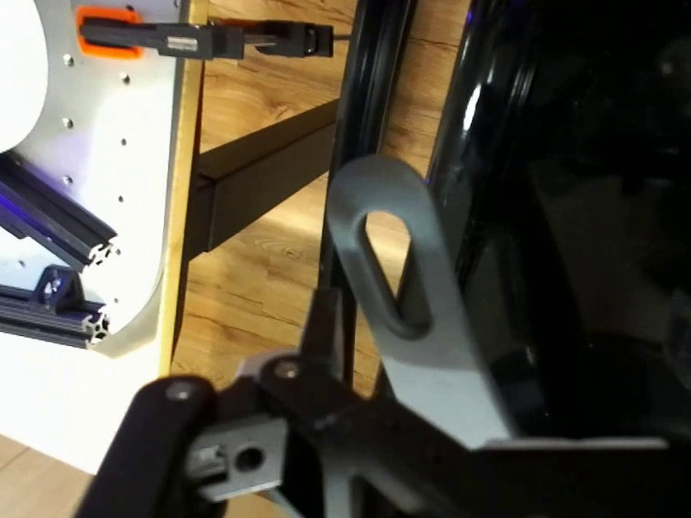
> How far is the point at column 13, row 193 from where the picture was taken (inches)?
It's about 16.5 in away.
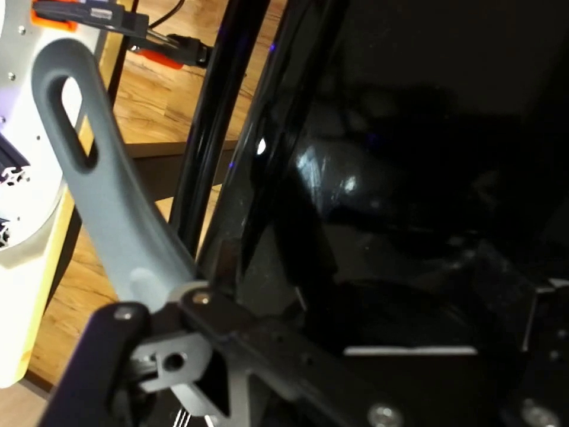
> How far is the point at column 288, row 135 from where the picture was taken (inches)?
It's about 8.8 in away.
